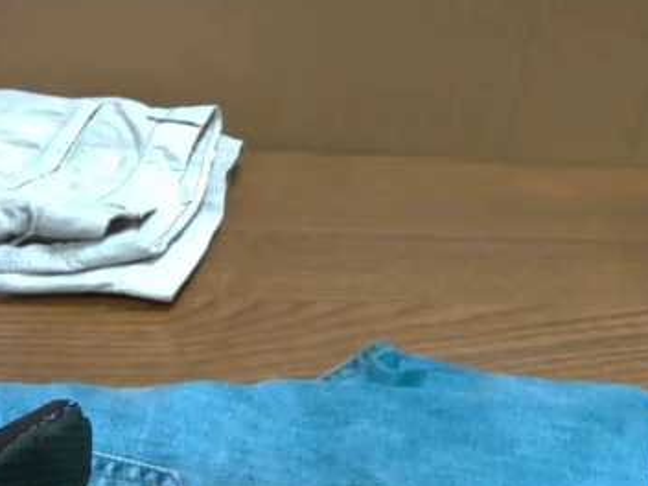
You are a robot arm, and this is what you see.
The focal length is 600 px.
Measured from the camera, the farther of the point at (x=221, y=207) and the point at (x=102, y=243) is the point at (x=221, y=207).
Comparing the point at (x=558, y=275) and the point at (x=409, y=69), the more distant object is the point at (x=409, y=69).
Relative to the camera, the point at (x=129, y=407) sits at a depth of 32 cm.
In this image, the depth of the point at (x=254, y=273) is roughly 43 cm.
